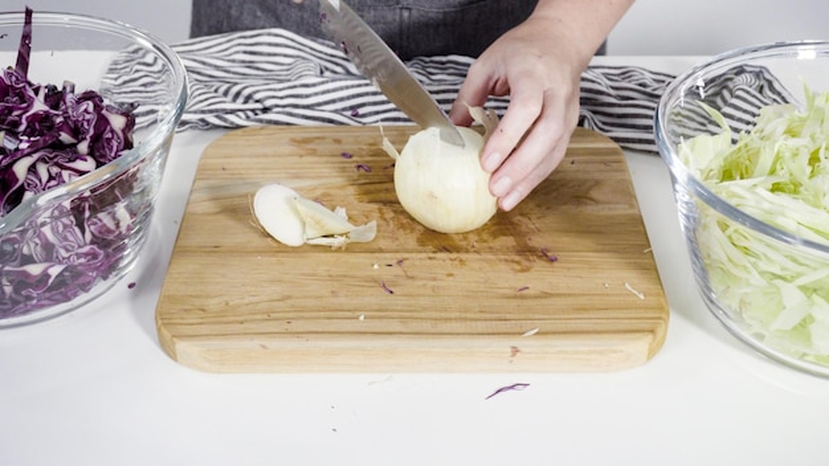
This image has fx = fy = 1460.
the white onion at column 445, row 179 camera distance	1173 mm.
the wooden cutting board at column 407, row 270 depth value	1163 mm.
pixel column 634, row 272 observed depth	1161 mm.
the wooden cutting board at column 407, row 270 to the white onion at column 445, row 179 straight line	80 mm.
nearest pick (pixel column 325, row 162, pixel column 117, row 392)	Pixel column 117, row 392.
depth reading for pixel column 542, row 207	1232 mm.
